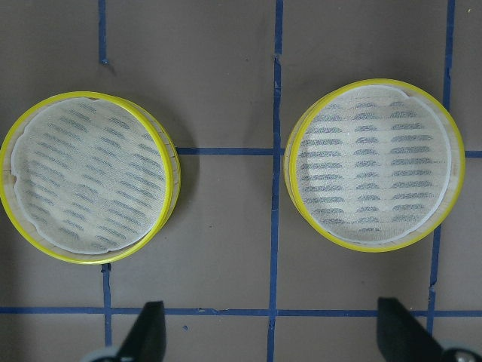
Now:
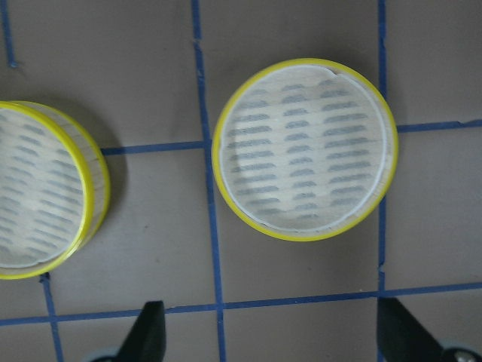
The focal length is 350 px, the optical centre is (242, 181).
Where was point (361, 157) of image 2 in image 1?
[424, 176]
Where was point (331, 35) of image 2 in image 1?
[402, 62]
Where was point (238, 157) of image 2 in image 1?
[309, 166]
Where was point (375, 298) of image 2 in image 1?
[424, 317]
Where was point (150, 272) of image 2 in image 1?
[208, 272]
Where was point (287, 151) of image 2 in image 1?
[355, 165]
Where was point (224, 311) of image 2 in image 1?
[276, 317]
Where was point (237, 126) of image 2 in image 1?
[311, 137]
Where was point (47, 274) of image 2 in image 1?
[109, 265]
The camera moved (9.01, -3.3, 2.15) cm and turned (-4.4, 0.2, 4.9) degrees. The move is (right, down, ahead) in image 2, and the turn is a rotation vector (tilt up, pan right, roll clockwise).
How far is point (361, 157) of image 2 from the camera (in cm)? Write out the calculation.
In image 1: (424, 176)
Lens distortion: small
With the camera's turn undone = (424, 176) rotated by (4.4, -0.2, -4.9) degrees = (421, 134)
Parallax in x = 421 - 361 = 60 px
Pixels from centre = 421 - 242 = 179 px
Depth = (focal length * move right - pixels from centre * move ahead) / parallax = (350 * 9.01 - 179 * 2.15) / 60 = (3153.5 - 384.85) / 60 = 2768.65 / 60 = 46.1 cm
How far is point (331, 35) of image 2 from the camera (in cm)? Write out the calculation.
In image 1: (402, 62)
Lens distortion: small
With the camera's turn undone = (402, 62) rotated by (4.4, -0.2, -4.9) degrees = (393, 18)
Parallax in x = 393 - 331 = 62 px
Pixels from centre = 393 - 242 = 151 px
Depth = (focal length * move right - pixels from centre * move ahead) / parallax = (350 * 9.01 - 151 * 2.15) / 62 = (3153.5 - 324.65) / 62 = 2828.85 / 62 = 45.6 cm
